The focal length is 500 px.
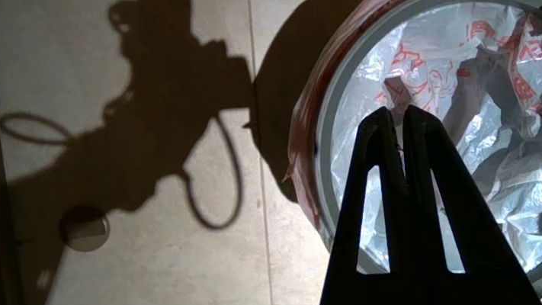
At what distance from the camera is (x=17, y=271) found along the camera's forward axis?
26.47 inches

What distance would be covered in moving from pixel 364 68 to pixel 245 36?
0.301 metres

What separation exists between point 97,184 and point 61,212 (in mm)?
55

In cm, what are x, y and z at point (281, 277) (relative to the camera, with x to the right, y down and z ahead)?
(1.5, 16.7, 67.1)

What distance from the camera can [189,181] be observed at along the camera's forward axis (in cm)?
65.4

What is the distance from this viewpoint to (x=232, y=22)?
0.625m

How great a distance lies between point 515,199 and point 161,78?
0.438 m

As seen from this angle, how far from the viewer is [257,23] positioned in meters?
0.625

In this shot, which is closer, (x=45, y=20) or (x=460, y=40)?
(x=460, y=40)

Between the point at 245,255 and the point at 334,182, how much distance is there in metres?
0.347

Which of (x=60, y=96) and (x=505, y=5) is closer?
(x=505, y=5)

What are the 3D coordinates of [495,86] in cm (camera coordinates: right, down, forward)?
(18.9, -5.6, 39.3)

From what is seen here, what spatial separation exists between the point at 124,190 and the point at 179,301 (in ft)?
0.532

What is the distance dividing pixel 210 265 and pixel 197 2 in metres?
0.334

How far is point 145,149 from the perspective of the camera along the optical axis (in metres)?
0.649

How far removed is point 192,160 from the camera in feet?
2.135

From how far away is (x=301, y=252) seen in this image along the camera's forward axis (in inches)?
26.23

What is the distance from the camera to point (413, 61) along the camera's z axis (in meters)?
0.390

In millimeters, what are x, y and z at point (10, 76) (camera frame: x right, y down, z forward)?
(-302, -90, 638)

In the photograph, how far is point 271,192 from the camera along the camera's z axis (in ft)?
2.151
